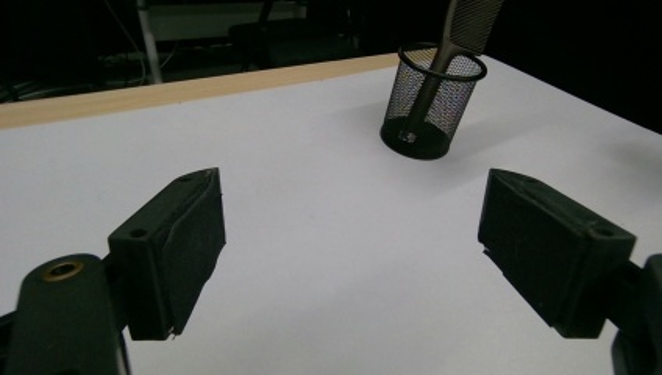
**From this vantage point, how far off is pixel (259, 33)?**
Somewhere near 1.044 m.

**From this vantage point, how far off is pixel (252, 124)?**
Somewhere near 0.389 m.

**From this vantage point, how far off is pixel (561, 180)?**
Somewhere near 0.385 m.

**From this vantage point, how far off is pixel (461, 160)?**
Somewhere near 0.389 m.

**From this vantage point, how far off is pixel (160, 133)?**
Somewhere near 0.352 m.

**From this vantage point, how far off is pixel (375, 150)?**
Somewhere near 0.382 m.

